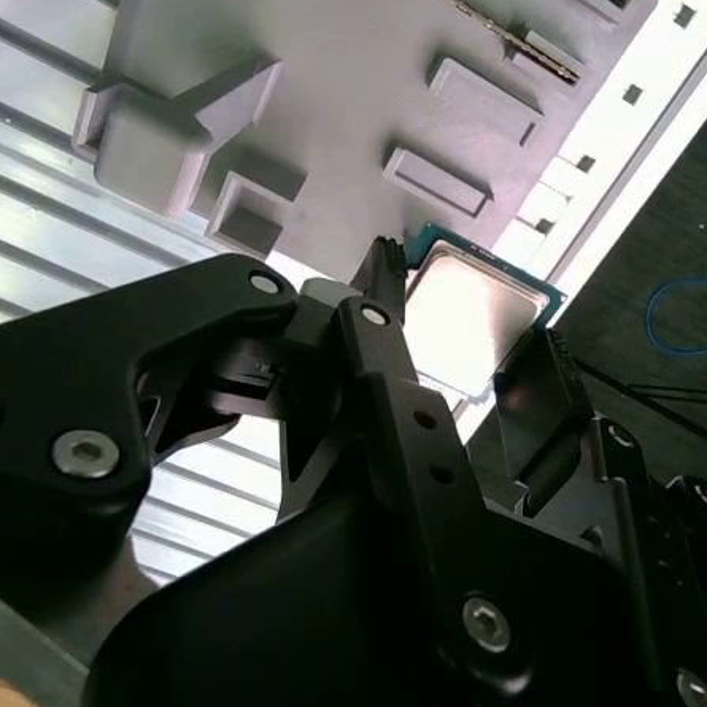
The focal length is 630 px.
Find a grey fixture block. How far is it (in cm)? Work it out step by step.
Location: (458, 83)
Endpoints: (435, 71), (532, 131)
Span in the image = √((532 - 435)² + (131 - 71)²) = 114 px
True span ≈ 5.6 cm
Distance from the camera = focal length × true span / span in the image = 630 × 5.6 / 114 = 30.9 cm
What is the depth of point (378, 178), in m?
0.332
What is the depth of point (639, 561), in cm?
8.7
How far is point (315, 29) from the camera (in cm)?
29.4
